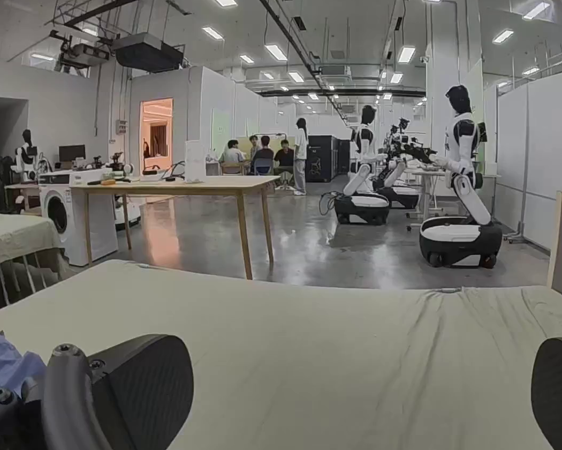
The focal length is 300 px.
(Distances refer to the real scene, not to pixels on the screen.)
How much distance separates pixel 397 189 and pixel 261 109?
16.372 ft

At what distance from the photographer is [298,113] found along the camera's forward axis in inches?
318.00

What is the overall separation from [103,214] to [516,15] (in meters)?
8.910

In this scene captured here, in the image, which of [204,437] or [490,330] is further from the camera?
[490,330]

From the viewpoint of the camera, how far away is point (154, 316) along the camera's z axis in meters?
0.953

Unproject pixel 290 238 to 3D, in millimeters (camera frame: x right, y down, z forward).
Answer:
(110, 158, 3539)

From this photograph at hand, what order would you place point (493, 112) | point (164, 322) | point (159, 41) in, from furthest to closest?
point (159, 41) → point (493, 112) → point (164, 322)

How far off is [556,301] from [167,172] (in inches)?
110.53

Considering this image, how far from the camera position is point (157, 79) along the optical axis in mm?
7102

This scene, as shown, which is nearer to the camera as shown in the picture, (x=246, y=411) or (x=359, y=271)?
(x=246, y=411)

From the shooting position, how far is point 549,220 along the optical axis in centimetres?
209.0

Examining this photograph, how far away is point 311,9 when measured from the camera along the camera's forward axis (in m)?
6.911

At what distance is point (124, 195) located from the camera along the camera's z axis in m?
2.983

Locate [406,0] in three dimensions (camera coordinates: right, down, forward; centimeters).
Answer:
(259.4, -521.5, 528.2)

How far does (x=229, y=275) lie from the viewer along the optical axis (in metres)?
2.591

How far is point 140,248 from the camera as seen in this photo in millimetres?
3257

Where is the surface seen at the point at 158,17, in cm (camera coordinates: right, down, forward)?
(-381.3, -547.2, 690.4)

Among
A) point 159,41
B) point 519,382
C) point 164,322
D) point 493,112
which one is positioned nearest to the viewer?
point 519,382

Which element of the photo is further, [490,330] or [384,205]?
[384,205]

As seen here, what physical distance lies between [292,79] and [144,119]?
4.292m

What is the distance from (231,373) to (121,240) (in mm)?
3406

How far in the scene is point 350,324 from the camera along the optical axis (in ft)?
2.843

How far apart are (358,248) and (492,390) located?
257.7cm
